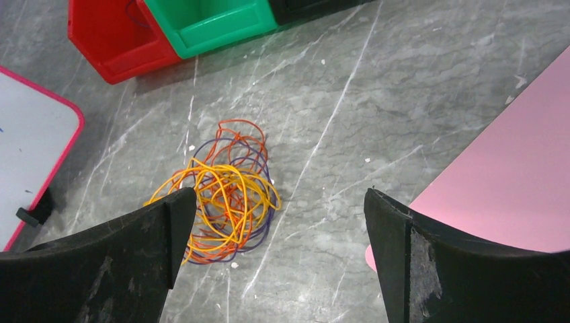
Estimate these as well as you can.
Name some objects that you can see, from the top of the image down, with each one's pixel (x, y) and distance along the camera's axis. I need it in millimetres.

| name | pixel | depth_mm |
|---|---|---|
| green plastic bin | [192, 27] | 301 |
| red plastic bin | [122, 40] | 386 |
| whiteboard with pink frame | [39, 127] | 358 |
| pink board | [510, 186] | 218 |

